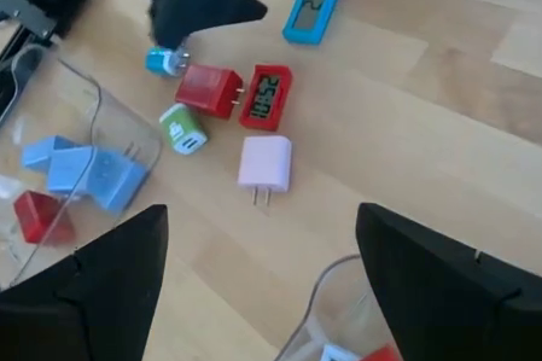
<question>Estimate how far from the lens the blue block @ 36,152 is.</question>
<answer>Roughly 45.0 cm</answer>
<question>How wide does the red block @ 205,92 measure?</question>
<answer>Roughly 6.2 cm</answer>
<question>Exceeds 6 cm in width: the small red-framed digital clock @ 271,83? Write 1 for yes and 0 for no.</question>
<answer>0</answer>
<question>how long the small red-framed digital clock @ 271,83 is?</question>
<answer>Roughly 6.4 cm</answer>
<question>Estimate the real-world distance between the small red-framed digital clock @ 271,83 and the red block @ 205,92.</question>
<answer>Roughly 6.6 cm</answer>
